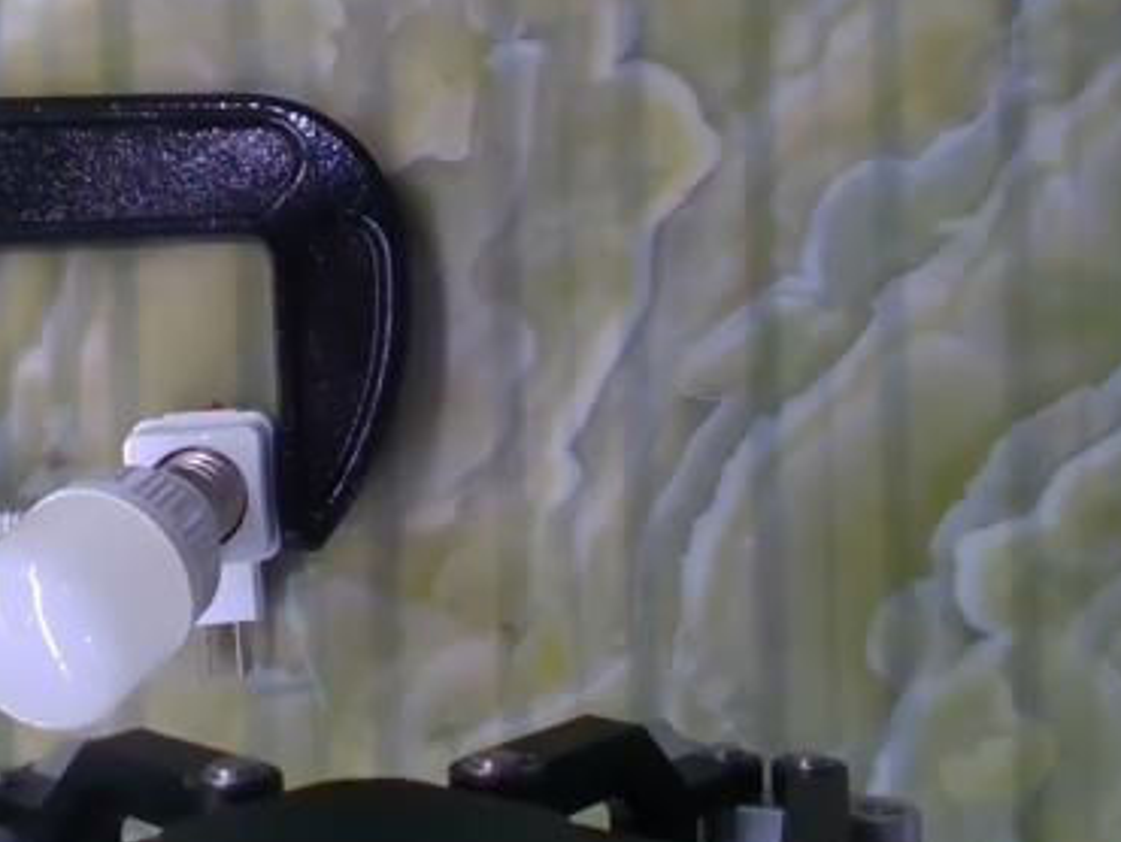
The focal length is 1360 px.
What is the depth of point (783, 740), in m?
0.426
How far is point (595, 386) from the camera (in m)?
0.425
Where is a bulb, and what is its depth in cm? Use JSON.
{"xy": [83, 595], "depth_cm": 30.9}
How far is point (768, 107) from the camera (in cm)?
42.6
